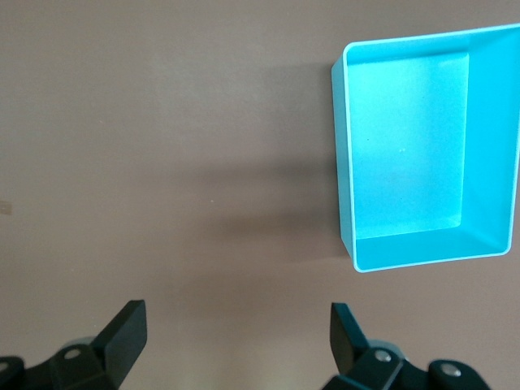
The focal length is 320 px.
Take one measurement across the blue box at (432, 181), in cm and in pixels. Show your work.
True size ≈ 32.2 cm
Edges: (424, 36), (437, 261)
Size in pixels = √((437 − 424)² + (261 − 36)²) = 225 px
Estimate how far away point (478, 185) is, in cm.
51.5
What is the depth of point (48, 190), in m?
0.524
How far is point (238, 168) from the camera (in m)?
0.529
